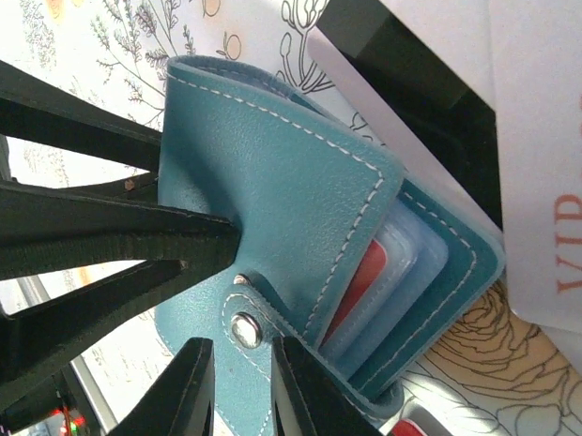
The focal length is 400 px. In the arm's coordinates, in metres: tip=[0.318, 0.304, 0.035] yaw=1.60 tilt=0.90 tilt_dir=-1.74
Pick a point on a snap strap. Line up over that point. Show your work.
Snap strap: at (246, 330)
Spot straight below the gripper: (262, 350)
Offset right in the image: about -0.006 m
Offset up in the image: about 0.003 m
Image right, in the arm's axes = (cos(yaw), sin(yaw)) = (cos(1.60), sin(1.60)) = (-0.029, 1.000)
Image up, in the arm's axes = (-sin(yaw), cos(yaw)) = (-1.000, -0.029)
Move = offset right * image right + offset up * image up = -0.006 * (-0.029, 1.000) + 0.003 * (-1.000, -0.029) = (-0.003, -0.006) m
New position = tip + move = (0.318, 0.304) + (-0.003, -0.006) = (0.315, 0.298) m
Distance to move = sqrt((-0.003)^2 + (-0.006)^2) = 0.007 m
Lined up before the move (within 0.02 m)? 0.007 < 0.02, so yes
